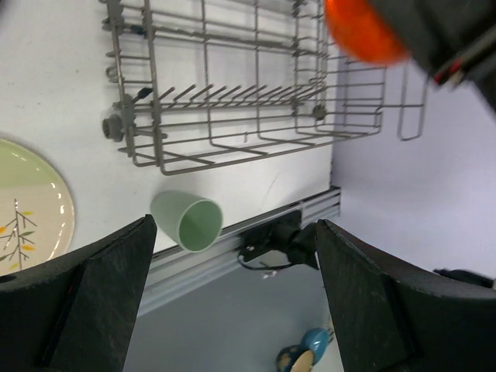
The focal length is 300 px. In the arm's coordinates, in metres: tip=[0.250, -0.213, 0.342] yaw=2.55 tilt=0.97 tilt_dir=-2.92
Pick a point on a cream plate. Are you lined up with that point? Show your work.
Cream plate: at (36, 208)
Spot straight below the gripper: (58, 155)
Error right in the picture ≈ -0.032 m
Error up in the picture ≈ -0.062 m
Picture right, in the arm's axes = (cos(yaw), sin(yaw)) = (cos(2.55), sin(2.55)) = (-0.830, 0.558)
Picture up, in the arm's axes = (-sin(yaw), cos(yaw)) = (-0.558, -0.830)
Move = error right · picture right + error up · picture up = -0.032 · (-0.830, 0.558) + (-0.062) · (-0.558, -0.830) = (0.061, 0.034) m
Target = tip + move = (0.250, -0.213) + (0.061, 0.034) = (0.311, -0.179) m
Distance to move = √(0.061² + 0.034²) = 0.070 m
Lined up (within 0.02 m)? 0.070 ≥ 0.02, so no
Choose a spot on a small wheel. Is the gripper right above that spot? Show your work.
Small wheel: at (112, 129)
Spot straight below the gripper: (58, 155)
Error right in the picture ≈ 0.055 m
Error up in the picture ≈ 0.032 m
Picture right, in the arm's axes = (cos(yaw), sin(yaw)) = (cos(2.55), sin(2.55)) = (-0.830, 0.558)
Picture up, in the arm's axes = (-sin(yaw), cos(yaw)) = (-0.558, -0.830)
Move = error right · picture right + error up · picture up = 0.055 · (-0.830, 0.558) + 0.032 · (-0.558, -0.830) = (-0.064, 0.004) m
Target = tip + move = (0.250, -0.213) + (-0.064, 0.004) = (0.186, -0.209) m
Distance to move = √((-0.064)² + 0.004²) = 0.064 m
Lined up (within 0.02 m)? 0.064 ≥ 0.02, so no
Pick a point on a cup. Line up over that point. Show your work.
Cup: at (178, 222)
Spot straight below the gripper: (58, 155)
Error right in the picture ≈ 0.106 m
Error up in the picture ≈ -0.088 m
Picture right, in the arm's axes = (cos(yaw), sin(yaw)) = (cos(2.55), sin(2.55)) = (-0.830, 0.558)
Picture up, in the arm's axes = (-sin(yaw), cos(yaw)) = (-0.558, -0.830)
Move = error right · picture right + error up · picture up = 0.106 · (-0.830, 0.558) + (-0.088) · (-0.558, -0.830) = (-0.039, 0.132) m
Target = tip + move = (0.250, -0.213) + (-0.039, 0.132) = (0.211, -0.081) m
Distance to move = √((-0.039)² + 0.132²) = 0.138 m
Lined up already (within 0.02 m)? 0.138 ≥ 0.02, so no
